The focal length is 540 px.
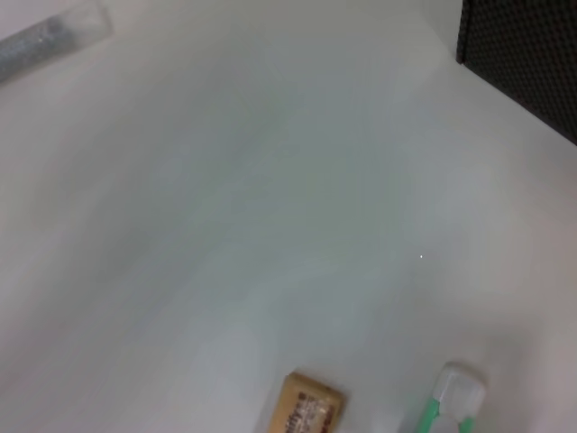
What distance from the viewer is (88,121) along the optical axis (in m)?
0.24

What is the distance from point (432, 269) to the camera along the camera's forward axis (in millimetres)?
199

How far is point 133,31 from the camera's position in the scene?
241 millimetres

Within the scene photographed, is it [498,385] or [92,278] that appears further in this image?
[92,278]

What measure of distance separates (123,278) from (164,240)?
23mm

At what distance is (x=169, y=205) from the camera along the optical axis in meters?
0.23

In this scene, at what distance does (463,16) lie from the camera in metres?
0.17

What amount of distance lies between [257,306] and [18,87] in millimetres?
150

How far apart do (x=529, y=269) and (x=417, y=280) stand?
0.04m

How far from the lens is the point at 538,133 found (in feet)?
0.65

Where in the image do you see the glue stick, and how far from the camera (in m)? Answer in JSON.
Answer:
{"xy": [54, 37], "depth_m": 0.242}

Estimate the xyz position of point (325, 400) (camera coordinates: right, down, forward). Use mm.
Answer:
(11, 65, 194)

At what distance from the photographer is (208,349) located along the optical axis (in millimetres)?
215

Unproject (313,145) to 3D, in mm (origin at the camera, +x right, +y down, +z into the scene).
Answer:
(7, -29, 216)

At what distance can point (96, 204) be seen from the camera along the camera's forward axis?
23.4 centimetres

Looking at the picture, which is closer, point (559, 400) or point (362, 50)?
point (559, 400)

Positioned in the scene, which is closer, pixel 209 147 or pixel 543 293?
pixel 543 293

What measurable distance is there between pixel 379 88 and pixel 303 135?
0.03 meters
